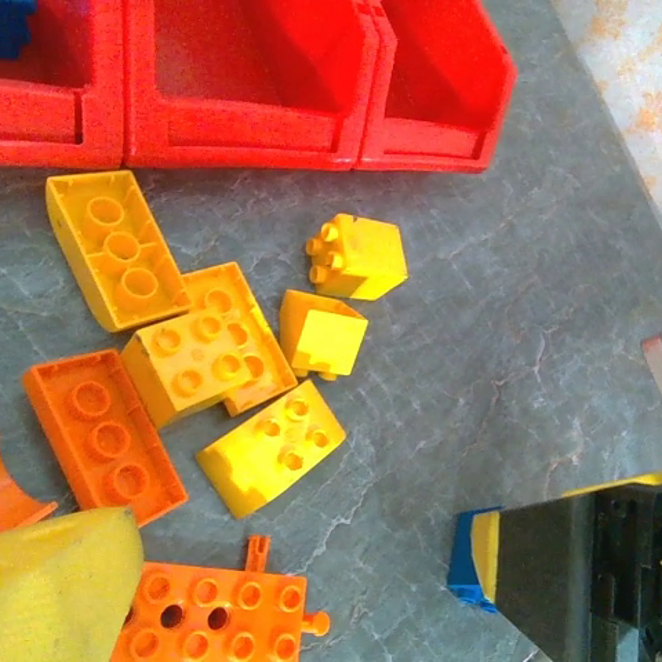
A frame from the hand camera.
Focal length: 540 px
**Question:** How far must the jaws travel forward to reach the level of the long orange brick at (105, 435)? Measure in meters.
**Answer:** Approximately 0.086 m.

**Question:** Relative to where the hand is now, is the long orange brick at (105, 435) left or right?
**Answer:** Left.

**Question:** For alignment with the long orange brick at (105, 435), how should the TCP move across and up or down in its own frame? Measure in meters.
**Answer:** Left 0.106 m; down 0.045 m.

